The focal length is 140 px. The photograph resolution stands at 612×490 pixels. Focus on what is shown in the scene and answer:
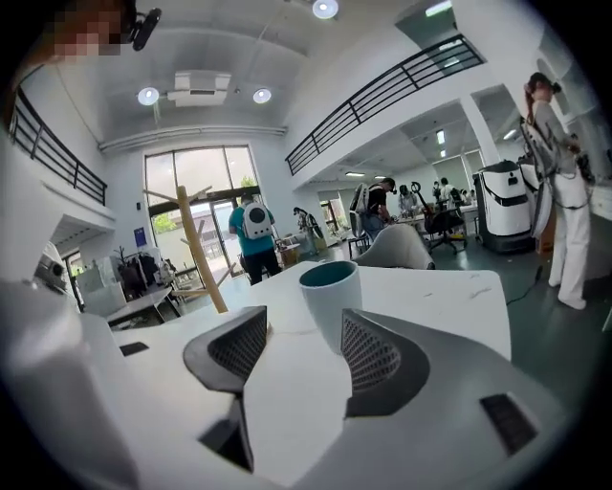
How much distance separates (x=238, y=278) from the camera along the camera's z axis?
3.912 meters

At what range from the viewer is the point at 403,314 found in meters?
0.208

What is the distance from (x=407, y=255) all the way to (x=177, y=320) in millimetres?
1193

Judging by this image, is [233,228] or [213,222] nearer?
[233,228]

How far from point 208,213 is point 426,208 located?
16.443 ft

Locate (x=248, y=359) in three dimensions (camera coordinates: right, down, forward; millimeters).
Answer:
(-33, 71, 70)

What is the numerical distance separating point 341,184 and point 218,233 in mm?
4963

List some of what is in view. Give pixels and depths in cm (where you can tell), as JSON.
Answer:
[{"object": "white cup", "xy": [330, 299], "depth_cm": 15.6}, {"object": "marble table", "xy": [448, 288]}]

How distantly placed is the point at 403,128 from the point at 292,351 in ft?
12.760

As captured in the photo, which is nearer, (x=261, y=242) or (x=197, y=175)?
(x=261, y=242)

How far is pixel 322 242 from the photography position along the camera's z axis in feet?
14.524

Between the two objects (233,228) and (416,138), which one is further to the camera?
(416,138)

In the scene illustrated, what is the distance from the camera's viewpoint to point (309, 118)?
3.571 metres

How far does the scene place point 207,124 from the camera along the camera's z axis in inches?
117.72

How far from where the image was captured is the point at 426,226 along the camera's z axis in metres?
1.856

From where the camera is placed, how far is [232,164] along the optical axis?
4091mm

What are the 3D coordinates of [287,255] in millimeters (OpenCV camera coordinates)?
(-348, 297, 3096)

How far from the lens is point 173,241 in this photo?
3.085m
